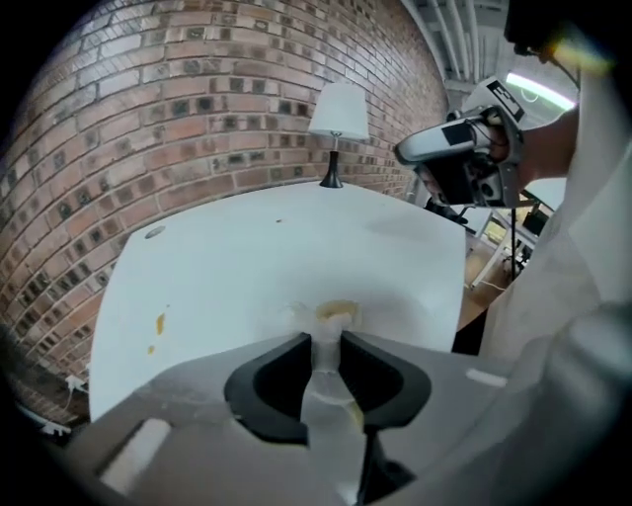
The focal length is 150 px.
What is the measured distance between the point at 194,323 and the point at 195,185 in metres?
0.431

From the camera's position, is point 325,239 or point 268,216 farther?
point 268,216

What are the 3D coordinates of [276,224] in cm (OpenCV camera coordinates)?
(-8.4, -6.3, 27.4)

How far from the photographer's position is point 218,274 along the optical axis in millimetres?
166

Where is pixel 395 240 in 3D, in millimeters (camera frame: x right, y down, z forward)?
(134, -31, 254)

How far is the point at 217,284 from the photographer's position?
0.505ft

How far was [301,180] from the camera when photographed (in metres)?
0.590

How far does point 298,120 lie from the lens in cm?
43.3

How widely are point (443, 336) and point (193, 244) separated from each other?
0.374 m

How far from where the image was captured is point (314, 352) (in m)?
0.093

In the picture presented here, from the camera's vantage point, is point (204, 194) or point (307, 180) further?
point (307, 180)

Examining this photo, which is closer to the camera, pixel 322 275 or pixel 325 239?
pixel 322 275

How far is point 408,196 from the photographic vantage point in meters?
1.660

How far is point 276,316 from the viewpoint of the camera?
13.1 centimetres

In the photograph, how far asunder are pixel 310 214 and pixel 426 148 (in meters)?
0.246

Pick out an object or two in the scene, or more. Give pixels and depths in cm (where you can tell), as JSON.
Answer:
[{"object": "round grommet", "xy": [154, 232]}, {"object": "white-shaded lamp", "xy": [340, 115]}, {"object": "tissue", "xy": [336, 314], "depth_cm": 11.1}, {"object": "table", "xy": [247, 258], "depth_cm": 19.3}]

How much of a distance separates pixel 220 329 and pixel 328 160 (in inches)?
29.26

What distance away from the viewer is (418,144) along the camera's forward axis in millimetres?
110
